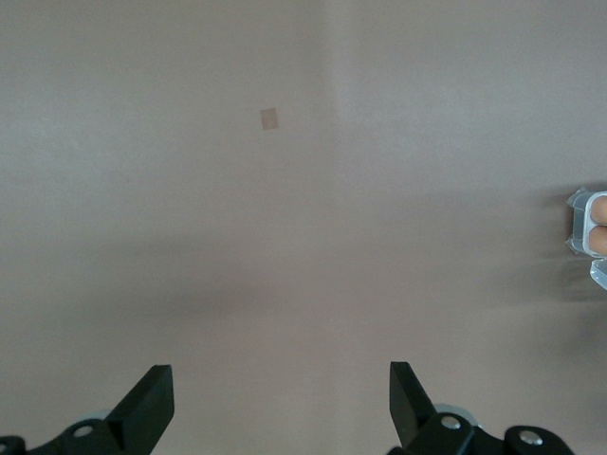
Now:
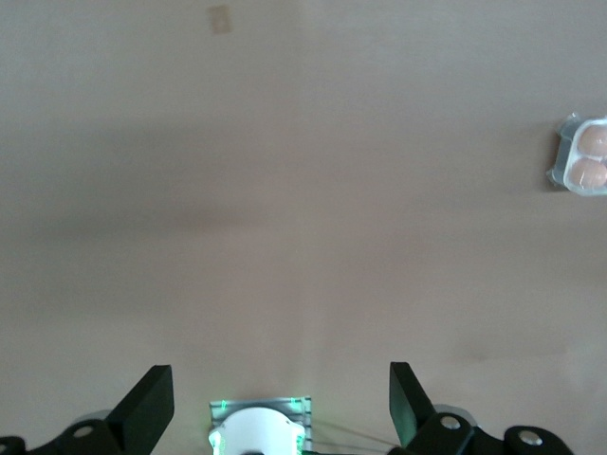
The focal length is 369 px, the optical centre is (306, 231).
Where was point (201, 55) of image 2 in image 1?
[252, 146]
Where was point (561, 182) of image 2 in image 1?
[581, 250]
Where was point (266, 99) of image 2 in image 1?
[305, 180]
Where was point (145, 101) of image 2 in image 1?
[202, 183]
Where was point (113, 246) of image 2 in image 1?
[159, 314]
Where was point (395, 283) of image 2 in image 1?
[429, 354]
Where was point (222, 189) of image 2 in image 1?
[263, 259]
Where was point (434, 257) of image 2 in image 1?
[467, 326]
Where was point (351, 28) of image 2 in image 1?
[376, 123]
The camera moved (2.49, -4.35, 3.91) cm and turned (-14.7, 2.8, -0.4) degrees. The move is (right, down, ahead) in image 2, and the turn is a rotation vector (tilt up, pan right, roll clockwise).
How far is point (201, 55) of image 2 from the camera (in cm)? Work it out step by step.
Same point in image 1: (252, 146)
Lens distortion: small
Corrected for the turn = (252, 146) rotated by (14.7, -2.8, 0.4) degrees = (228, 36)
Disparity in x = 228 - 201 = 27 px
Pixels from centre = 228 - 306 = -78 px
Depth = (focal length * move right - pixels from centre * move ahead) / disparity = (369 * 2.49 - (-78) * 3.91) / 27 = (918.81 - (-304.98)) / 27 = 1223.79 / 27 = 45.3 cm
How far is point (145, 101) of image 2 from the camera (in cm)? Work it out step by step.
Same point in image 1: (202, 183)
Lens distortion: small
Corrected for the turn = (202, 183) rotated by (14.7, -2.8, 0.4) degrees = (175, 79)
Disparity in x = 175 - 145 = 30 px
Pixels from centre = 175 - 306 = -131 px
Depth = (focal length * move right - pixels from centre * move ahead) / disparity = (369 * 2.49 - (-131) * 3.91) / 30 = (918.81 - (-512.21)) / 30 = 1431.02 / 30 = 47.7 cm
